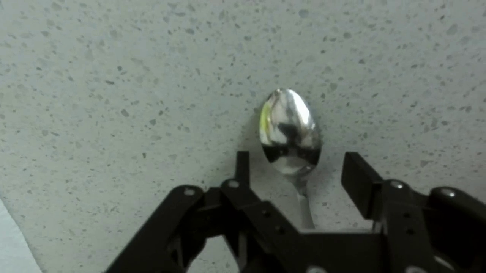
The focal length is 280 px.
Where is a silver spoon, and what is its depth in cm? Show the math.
Pixel: (290, 132)
Endpoints: (271, 164), (320, 153)
Apparent span = √((320 - 271)² + (164 - 153)²) = 50 px
Actual span ≈ 2.9 cm
Depth = focal length · actual span / apparent span = 280 · 2.9 / 50 = 16.2 cm
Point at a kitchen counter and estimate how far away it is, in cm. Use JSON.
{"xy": [114, 57], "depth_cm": 14.5}
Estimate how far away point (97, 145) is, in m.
0.165
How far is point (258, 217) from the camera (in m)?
0.093
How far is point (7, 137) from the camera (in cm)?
16.1
